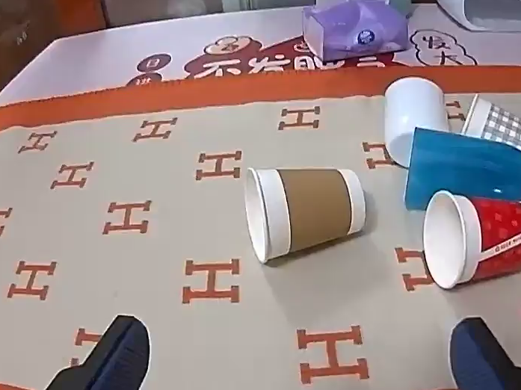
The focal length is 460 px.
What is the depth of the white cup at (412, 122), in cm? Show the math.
Real span ≈ 6.4 cm
Endpoints: (384, 122), (447, 122)
Span in the image = 447 - 384 = 63 px
Distance from the camera = focal length * real span / span in the image = 460 * 6.4 / 63 = 46.7 cm
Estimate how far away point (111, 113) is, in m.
0.586
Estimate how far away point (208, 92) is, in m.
0.605
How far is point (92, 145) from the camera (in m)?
0.529
